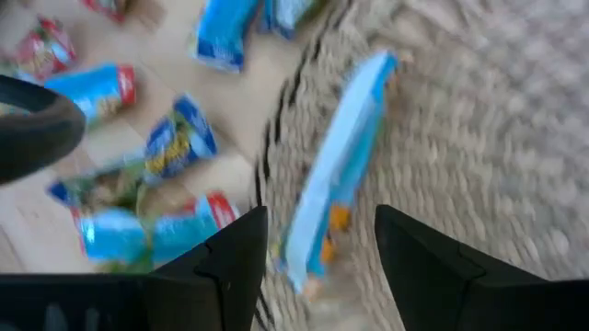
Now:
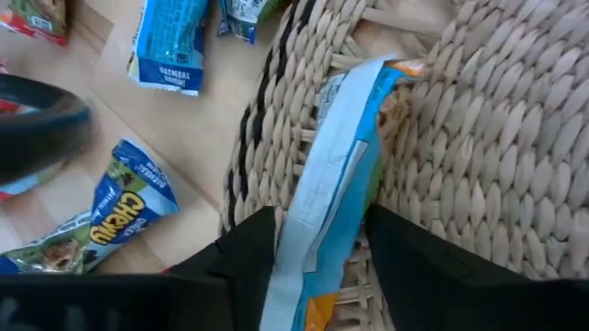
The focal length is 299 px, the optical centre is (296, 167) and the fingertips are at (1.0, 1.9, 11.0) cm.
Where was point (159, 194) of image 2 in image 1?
[202, 140]
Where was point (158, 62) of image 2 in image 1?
[213, 43]
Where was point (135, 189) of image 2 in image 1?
[185, 135]
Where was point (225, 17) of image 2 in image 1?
[270, 20]
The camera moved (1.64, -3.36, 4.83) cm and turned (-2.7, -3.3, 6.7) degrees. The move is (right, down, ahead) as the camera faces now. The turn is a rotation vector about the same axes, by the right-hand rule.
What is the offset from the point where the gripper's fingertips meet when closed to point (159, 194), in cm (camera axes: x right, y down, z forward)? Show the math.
Same point in image 1: (202, 140)
Lens distortion: small
Without the rotation = (202, 140) rotated by (2.7, 3.3, -6.7) degrees = (217, 136)
Shift in x = 217 - 159 = 58 px
Pixels from centre = 217 - 296 = -79 px
Depth = (focal length * move right - pixels from centre * move ahead) / shift = (299 * 1.64 - (-79) * 4.83) / 58 = (490.36 - (-381.57)) / 58 = 871.93 / 58 = 15.0 cm
Right of the camera = (x - centre x) * depth / focal length = (159 - 296) * 15.0 / 299 = -6.9 cm
Down from the camera = (y - centre y) * depth / focal length = (194 - 167) * 15.0 / 299 = 1.4 cm
Offset = (right, down, depth) - fingertips = (-6.9, 1.4, 15.0) - (1.0, 1.9, 11.0) = (-7.9, -0.5, 4.0) cm
If I closed now, would that point be between the fingertips? no
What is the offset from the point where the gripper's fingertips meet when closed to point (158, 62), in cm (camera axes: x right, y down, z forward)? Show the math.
Same point in image 1: (213, 43)
Lens distortion: small
Without the rotation = (213, 43) rotated by (2.7, 3.3, -6.7) degrees = (215, 38)
Shift in x = 215 - 158 = 57 px
Pixels from centre = 215 - 296 = -81 px
Depth = (focal length * move right - pixels from centre * move ahead) / shift = (299 * 1.64 - (-81) * 4.83) / 57 = (490.36 - (-391.23)) / 57 = 881.59 / 57 = 15.5 cm
Right of the camera ≈ -7.2 cm
Down from the camera ≈ -5.6 cm
Offset = (right, down, depth) - fingertips = (-7.2, -5.6, 15.5) - (1.0, 1.9, 11.0) = (-8.2, -7.5, 4.5) cm
If I closed now, would that point be between the fingertips? no
